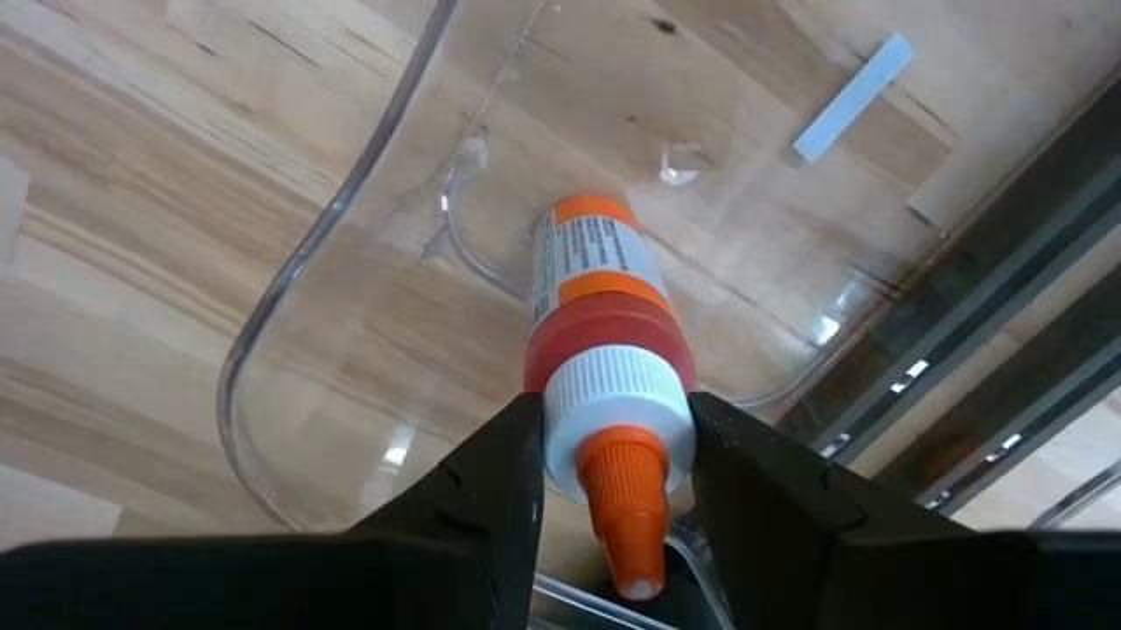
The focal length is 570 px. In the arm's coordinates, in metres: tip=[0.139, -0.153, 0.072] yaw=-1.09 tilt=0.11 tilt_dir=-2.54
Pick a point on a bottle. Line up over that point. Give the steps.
Bottle: at (596, 315)
Spot straight below the gripper: (625, 413)
Gap right in the picture ≈ -0.006 m
Gap up in the picture ≈ 0.018 m
Picture right, in the arm's axes = (cos(yaw), sin(yaw)) = (cos(-1.09), sin(-1.09)) = (0.462, -0.887)
Picture up, in the arm's axes = (-sin(yaw), cos(yaw)) = (0.887, 0.462)
Move = gap right × picture right + gap up × picture up = -0.006 × (0.462, -0.887) + 0.018 × (0.887, 0.462) = (0.013, 0.014) m
Goal = tip + move = (0.139, -0.153) + (0.013, 0.014) = (0.152, -0.139) m
Length of the move = √(0.013² + 0.014²) = 0.019 m
Already lined up (within 0.02 m)? 0.019 < 0.02, so yes
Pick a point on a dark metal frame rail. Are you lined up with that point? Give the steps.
Dark metal frame rail: at (974, 322)
Spot straight below the gripper: (625, 413)
Gap right in the picture ≈ 0.122 m
Gap up in the picture ≈ -0.019 m (measured parallel to the ground, though from here the point appears above the landing spot)
Picture right, in the arm's axes = (cos(yaw), sin(yaw)) = (cos(-1.09), sin(-1.09)) = (0.462, -0.887)
Picture up, in the arm's axes = (-sin(yaw), cos(yaw)) = (0.887, 0.462)
Move = gap right × picture right + gap up × picture up = 0.122 × (0.462, -0.887) + (-0.019) × (0.887, 0.462) = (0.040, -0.117) m
Goal = tip + move = (0.139, -0.153) + (0.040, -0.117) = (0.179, -0.270) m
Length of the move = √(0.040² + (-0.117)²) = 0.124 m
Lined up (within 0.02 m)? 0.124 ≥ 0.02, so no
